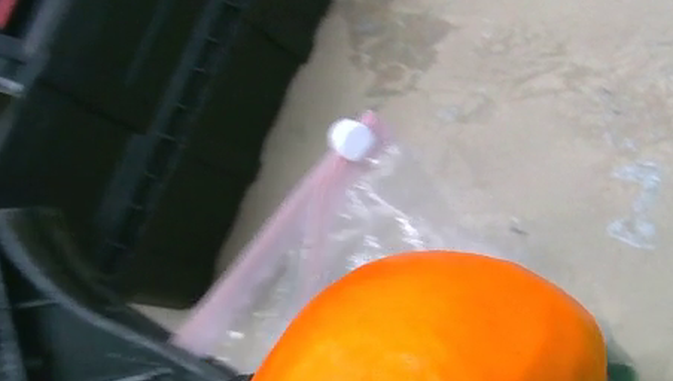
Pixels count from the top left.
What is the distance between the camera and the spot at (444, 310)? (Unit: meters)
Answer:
approximately 0.101 meters
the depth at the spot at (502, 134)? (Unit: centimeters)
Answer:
approximately 46.9 centimeters
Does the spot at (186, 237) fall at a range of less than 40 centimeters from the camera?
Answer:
no
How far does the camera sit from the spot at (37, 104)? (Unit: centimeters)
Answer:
approximately 44.9 centimeters
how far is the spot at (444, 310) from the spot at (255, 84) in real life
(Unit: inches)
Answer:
approximately 18.8 inches
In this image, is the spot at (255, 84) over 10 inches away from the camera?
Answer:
yes
